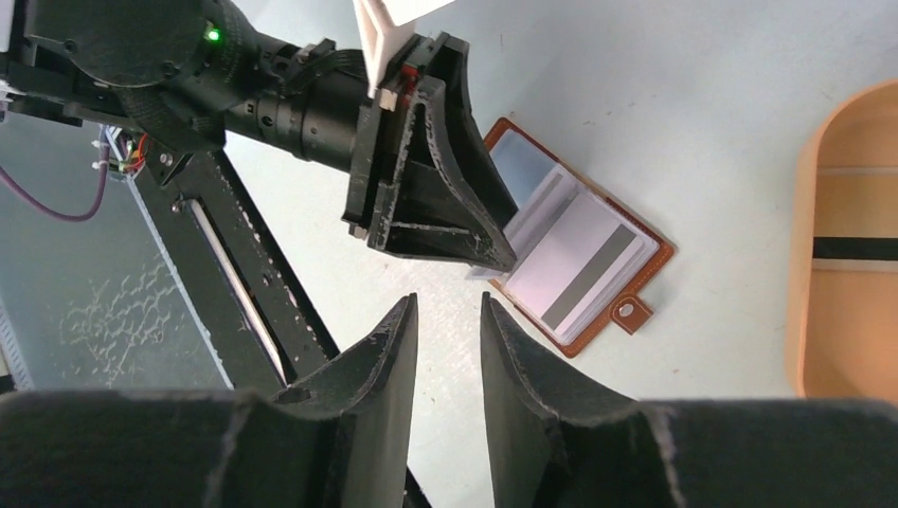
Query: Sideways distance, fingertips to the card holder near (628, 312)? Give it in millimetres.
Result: From here, 120 millimetres right.
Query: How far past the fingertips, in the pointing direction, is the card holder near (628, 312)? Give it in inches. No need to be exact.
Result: Approx. 3 inches.
